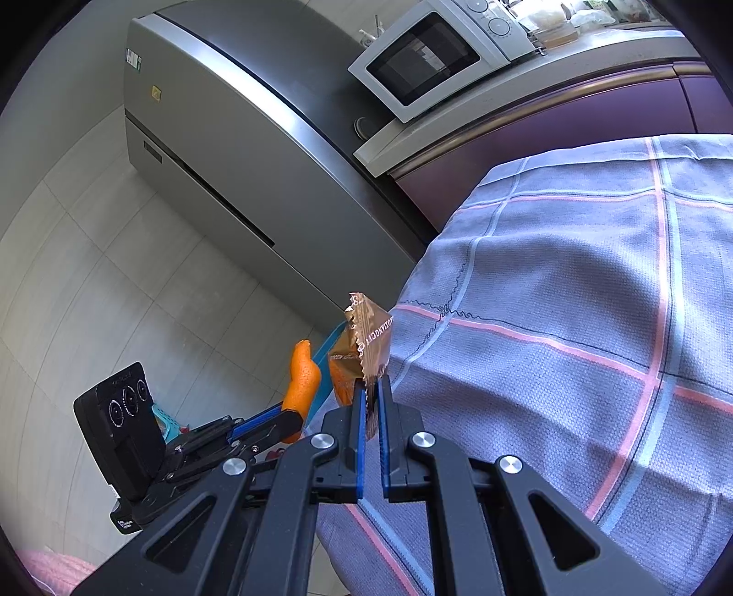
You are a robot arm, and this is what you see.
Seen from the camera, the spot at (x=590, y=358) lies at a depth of 113 mm.
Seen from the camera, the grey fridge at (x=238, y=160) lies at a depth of 652 mm.
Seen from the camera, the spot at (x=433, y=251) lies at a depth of 282 mm.
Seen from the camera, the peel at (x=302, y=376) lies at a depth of 200 mm.
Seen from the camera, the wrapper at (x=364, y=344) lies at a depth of 114 mm.
